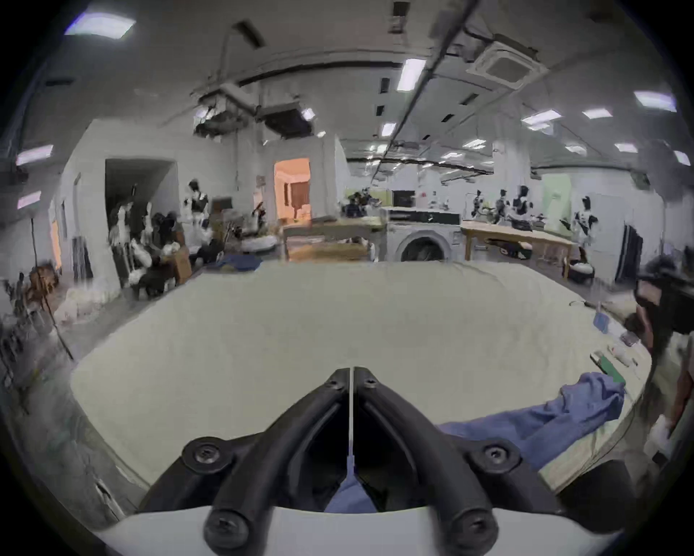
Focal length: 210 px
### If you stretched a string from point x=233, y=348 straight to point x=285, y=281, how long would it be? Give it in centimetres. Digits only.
43.5

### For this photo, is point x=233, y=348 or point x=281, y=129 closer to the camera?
point x=233, y=348

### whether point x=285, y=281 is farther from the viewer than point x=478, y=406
Yes

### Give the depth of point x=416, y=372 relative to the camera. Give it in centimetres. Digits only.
36.9

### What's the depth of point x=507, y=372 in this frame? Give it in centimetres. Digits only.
32.8

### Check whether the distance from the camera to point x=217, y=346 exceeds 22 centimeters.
Yes

